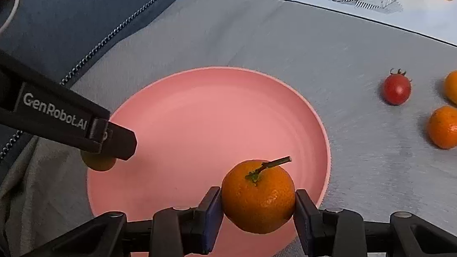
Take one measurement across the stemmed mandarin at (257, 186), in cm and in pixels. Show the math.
Physical size ~ 3.3 cm
Edges: (255, 159), (261, 233)
Size in pixels = sqrt((261 - 255)**2 + (233 - 159)**2) = 74 px
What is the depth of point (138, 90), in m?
0.312
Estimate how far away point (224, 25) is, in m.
0.390
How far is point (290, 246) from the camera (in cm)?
21.2
